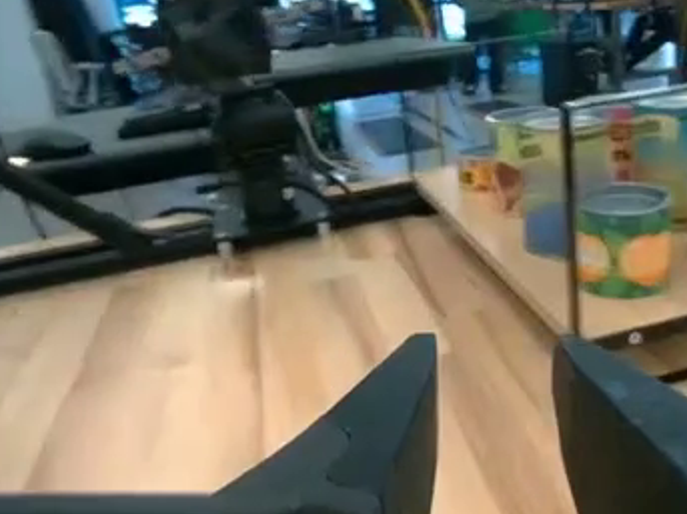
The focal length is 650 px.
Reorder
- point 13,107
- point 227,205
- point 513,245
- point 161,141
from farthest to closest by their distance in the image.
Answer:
point 13,107 → point 161,141 → point 227,205 → point 513,245

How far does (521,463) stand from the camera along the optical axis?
34.1cm

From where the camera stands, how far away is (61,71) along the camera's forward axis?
4.796m

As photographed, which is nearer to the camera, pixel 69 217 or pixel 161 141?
pixel 69 217

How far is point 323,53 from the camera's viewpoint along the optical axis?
1288mm

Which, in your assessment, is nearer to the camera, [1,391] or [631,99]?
[631,99]

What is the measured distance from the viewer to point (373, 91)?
1.093 m

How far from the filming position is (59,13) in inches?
188.51

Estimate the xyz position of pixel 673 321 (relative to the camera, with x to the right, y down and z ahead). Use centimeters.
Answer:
(19.7, 3.8, 36.1)

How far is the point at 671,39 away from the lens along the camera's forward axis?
4122 mm

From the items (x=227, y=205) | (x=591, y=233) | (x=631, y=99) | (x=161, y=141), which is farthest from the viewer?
(x=161, y=141)

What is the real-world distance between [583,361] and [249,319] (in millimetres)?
492

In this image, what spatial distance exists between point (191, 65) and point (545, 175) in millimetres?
274

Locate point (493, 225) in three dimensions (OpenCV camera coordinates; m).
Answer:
(0.132, -0.028, 0.552)

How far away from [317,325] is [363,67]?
66.0cm

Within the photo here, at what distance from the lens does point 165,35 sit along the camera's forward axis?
0.508 m

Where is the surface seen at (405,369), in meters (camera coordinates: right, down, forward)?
(0.009, 0.015, 0.089)

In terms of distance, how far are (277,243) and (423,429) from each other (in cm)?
65.2

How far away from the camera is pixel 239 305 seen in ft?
1.953

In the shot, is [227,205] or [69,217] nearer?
[69,217]

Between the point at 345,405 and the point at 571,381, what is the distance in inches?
1.32

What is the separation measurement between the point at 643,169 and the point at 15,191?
1.925 feet

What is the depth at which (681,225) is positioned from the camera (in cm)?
44.5
